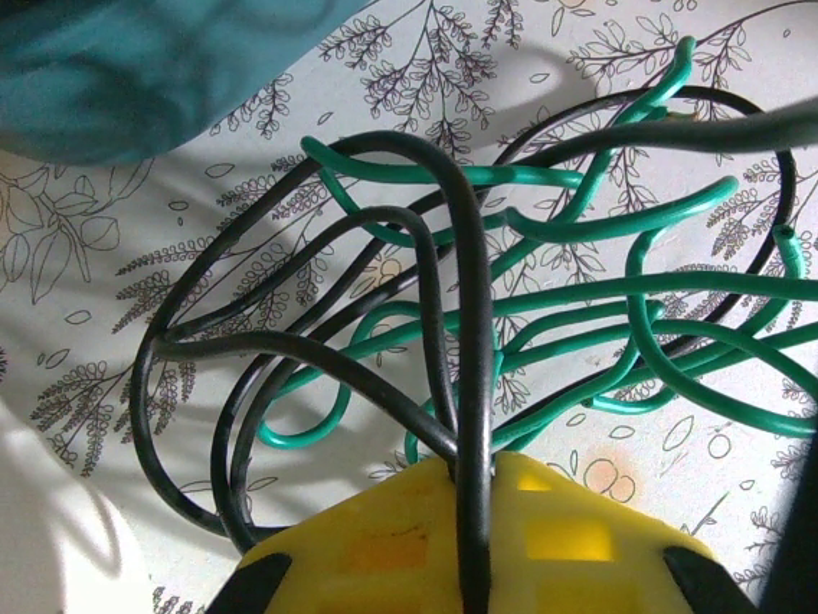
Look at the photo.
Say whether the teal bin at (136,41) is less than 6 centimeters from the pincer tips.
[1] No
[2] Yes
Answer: 1
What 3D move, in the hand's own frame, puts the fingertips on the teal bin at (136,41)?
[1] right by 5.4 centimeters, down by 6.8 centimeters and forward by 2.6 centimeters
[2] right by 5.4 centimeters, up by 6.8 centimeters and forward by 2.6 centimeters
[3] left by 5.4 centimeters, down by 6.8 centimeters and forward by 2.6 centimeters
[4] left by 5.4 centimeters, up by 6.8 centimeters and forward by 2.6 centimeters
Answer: 4
